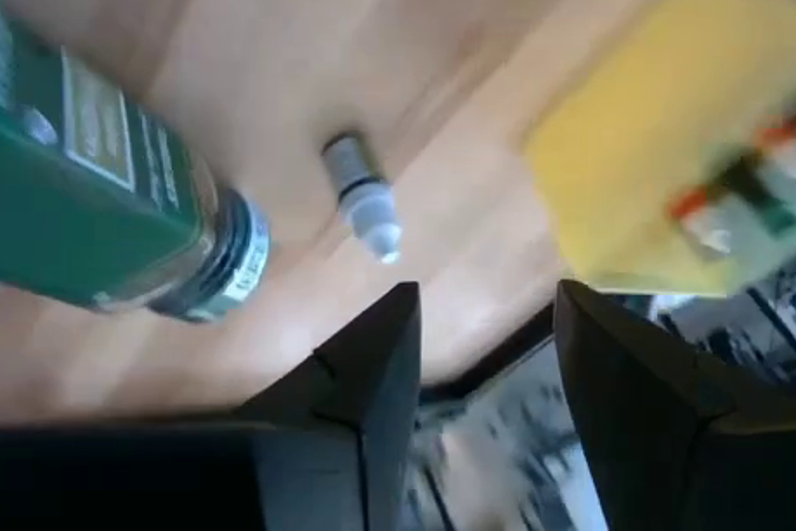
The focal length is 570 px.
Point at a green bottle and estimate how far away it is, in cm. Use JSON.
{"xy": [58, 195], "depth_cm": 12.3}
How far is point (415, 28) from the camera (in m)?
0.18
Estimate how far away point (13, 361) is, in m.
0.22
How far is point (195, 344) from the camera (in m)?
0.27
